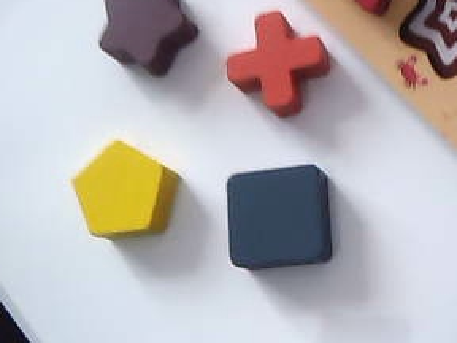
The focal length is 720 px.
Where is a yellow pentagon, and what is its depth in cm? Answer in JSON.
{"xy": [126, 188], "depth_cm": 26.7}
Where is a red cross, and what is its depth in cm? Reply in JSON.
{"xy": [276, 61], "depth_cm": 25.9}
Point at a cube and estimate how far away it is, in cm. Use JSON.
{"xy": [281, 216], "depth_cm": 25.0}
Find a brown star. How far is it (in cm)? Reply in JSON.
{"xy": [148, 26], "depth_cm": 27.3}
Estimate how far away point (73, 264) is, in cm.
28.5
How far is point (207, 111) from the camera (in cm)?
27.7
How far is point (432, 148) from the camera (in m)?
0.252
